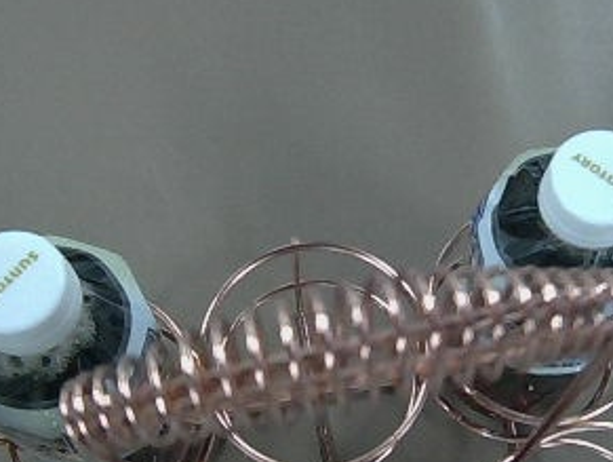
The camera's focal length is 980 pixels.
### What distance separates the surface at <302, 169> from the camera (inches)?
Roughly 18.3 in.

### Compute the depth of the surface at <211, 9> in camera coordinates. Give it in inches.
Roughly 19.3 in.

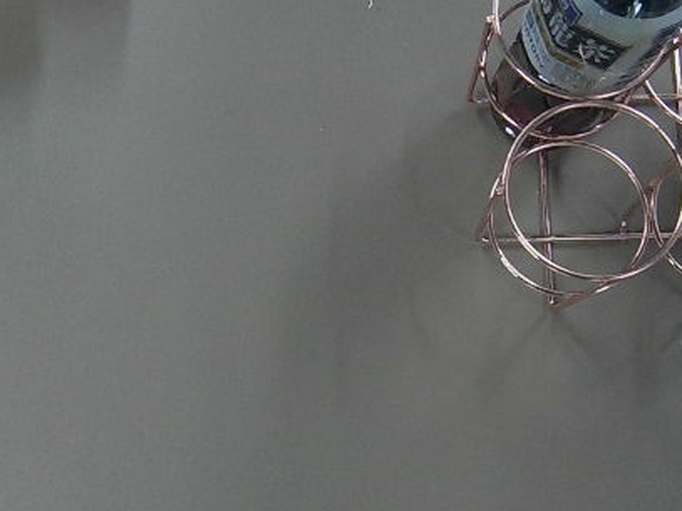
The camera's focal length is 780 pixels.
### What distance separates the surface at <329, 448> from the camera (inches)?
Roughly 17.8 in.

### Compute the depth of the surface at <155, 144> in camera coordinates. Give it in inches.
Roughly 19.5 in.

